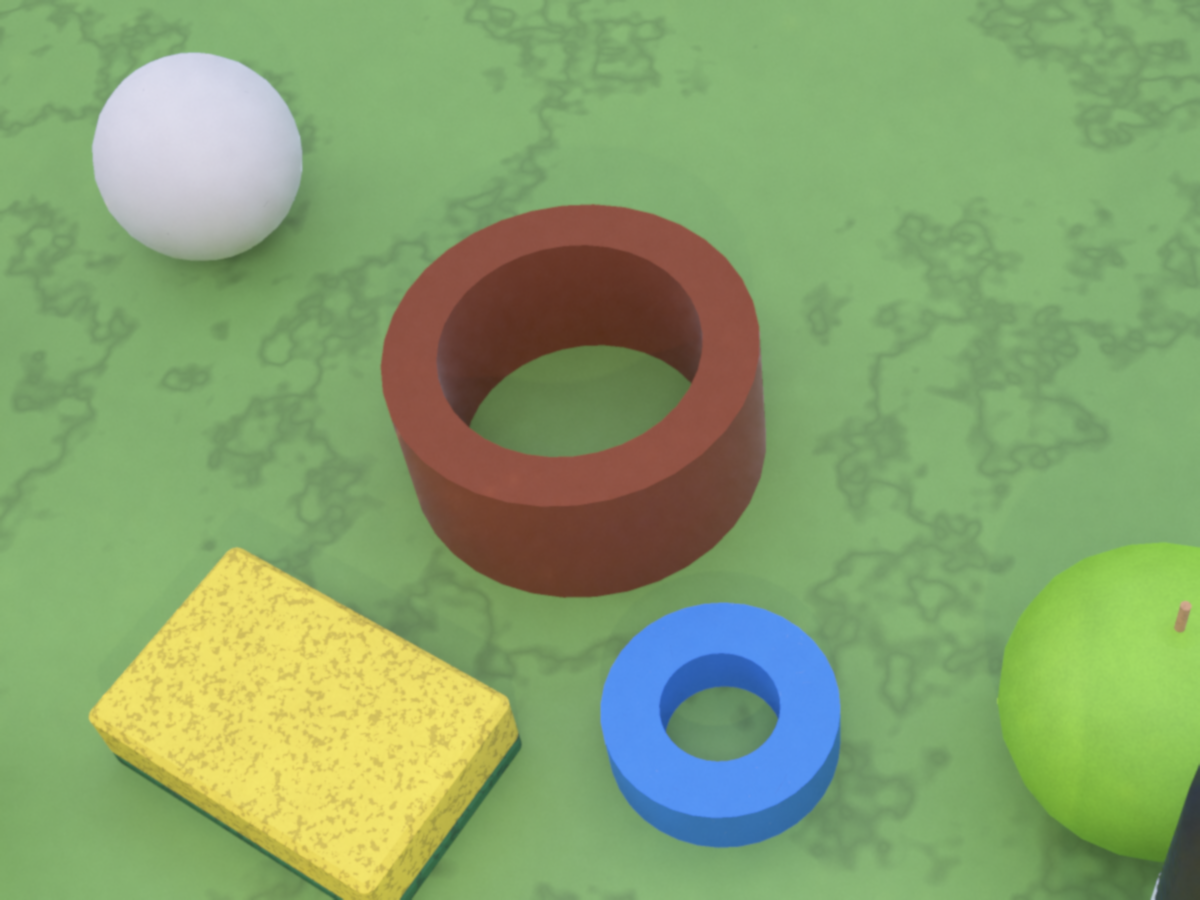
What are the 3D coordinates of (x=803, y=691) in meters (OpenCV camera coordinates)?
(0.054, 0.064, 0.503)

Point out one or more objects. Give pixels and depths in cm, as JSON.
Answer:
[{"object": "ball", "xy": [197, 156], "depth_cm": 58.9}]

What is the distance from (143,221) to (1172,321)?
32.1cm

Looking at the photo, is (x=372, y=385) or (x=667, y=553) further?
(x=372, y=385)

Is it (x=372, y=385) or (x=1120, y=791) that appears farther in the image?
(x=372, y=385)

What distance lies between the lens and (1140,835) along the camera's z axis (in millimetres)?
448

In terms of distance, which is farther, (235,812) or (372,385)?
(372,385)

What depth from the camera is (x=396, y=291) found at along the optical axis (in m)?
0.623

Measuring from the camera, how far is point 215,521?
578mm

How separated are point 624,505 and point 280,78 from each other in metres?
0.259

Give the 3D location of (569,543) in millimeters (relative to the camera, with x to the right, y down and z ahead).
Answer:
(-8, 26, 525)

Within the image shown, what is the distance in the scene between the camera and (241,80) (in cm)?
60.3

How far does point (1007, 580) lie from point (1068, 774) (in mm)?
96

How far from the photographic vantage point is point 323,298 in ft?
2.050

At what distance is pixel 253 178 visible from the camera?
1.963 feet

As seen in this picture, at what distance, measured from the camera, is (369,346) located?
24.06 inches

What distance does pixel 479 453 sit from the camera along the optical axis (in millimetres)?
523

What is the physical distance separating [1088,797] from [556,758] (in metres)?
0.146
